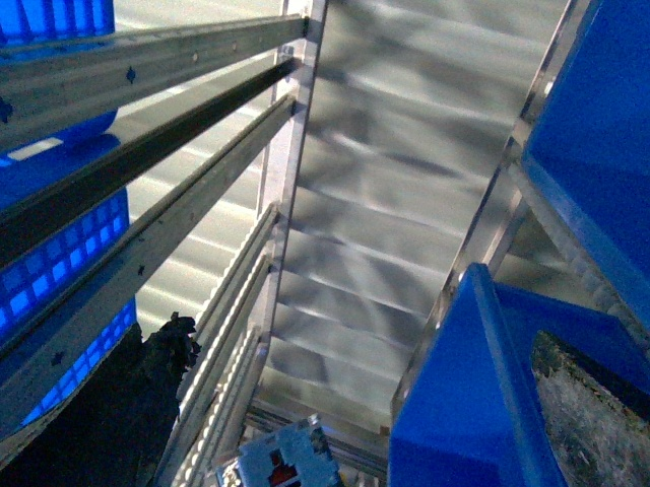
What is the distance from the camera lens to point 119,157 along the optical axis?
0.359m

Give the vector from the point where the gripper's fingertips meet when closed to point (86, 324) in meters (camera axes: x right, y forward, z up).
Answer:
(-0.199, 0.223, -0.039)

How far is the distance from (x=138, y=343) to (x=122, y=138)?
1.125ft

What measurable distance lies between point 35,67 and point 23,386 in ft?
0.654

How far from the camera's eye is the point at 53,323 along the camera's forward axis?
29.7 cm

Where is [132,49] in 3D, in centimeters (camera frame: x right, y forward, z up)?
(-14.2, 29.6, 14.8)

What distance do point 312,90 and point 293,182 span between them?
26.5cm

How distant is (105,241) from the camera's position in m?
0.378

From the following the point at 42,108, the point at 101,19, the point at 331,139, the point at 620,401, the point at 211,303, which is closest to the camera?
the point at 620,401

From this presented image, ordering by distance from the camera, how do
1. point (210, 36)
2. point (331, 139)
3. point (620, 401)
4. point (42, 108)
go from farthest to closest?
point (331, 139) → point (210, 36) → point (42, 108) → point (620, 401)

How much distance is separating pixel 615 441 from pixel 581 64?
43.2 centimetres

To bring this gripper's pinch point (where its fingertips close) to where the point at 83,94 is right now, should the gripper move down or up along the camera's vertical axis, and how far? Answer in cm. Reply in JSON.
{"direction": "up", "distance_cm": 12.2}

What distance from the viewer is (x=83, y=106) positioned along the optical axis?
0.260m

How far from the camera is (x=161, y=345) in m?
0.088

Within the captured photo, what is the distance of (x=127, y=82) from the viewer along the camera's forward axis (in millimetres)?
301

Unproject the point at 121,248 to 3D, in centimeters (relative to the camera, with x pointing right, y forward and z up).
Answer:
(-19.4, 38.4, 0.0)

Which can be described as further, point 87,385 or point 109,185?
point 109,185

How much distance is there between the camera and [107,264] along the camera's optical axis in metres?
0.364

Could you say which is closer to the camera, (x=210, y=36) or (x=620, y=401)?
(x=620, y=401)

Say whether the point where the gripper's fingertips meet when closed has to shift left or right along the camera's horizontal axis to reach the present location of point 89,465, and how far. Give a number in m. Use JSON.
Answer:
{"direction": "left", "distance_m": 0.046}

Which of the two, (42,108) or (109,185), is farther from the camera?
(109,185)

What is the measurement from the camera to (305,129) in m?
1.095

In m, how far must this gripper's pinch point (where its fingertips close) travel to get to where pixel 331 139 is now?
1.108

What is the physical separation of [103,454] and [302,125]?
42.16 inches

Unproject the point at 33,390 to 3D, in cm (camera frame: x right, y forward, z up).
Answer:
(-19.8, 27.3, -9.7)

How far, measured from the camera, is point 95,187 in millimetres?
332
